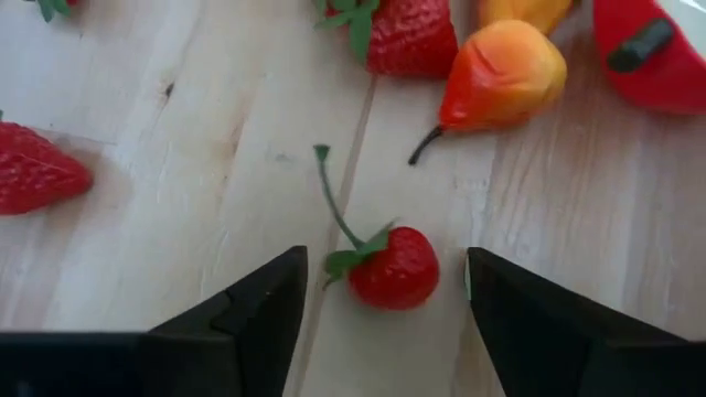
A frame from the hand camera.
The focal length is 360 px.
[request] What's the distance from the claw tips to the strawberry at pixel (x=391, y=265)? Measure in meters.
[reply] 0.012
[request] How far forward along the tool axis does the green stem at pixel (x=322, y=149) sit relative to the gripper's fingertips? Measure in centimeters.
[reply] 2.6
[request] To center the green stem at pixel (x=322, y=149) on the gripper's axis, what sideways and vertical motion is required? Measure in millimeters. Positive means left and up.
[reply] (+21, +29)
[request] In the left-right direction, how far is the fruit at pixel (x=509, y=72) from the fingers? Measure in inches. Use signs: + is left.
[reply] -1.2
